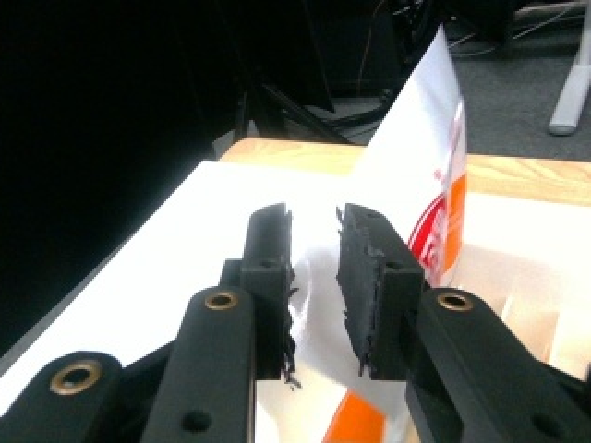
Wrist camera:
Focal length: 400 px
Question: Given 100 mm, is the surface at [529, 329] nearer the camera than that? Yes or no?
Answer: no

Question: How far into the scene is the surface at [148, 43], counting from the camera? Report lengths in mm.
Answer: approximately 1122 mm

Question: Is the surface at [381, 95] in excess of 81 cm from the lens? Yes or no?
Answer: yes

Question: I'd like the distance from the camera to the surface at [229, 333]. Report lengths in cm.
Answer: approximately 6.3 cm

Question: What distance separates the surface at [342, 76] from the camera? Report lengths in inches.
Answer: approximately 62.7 in

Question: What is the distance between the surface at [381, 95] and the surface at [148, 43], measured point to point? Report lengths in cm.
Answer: approximately 87.5 cm

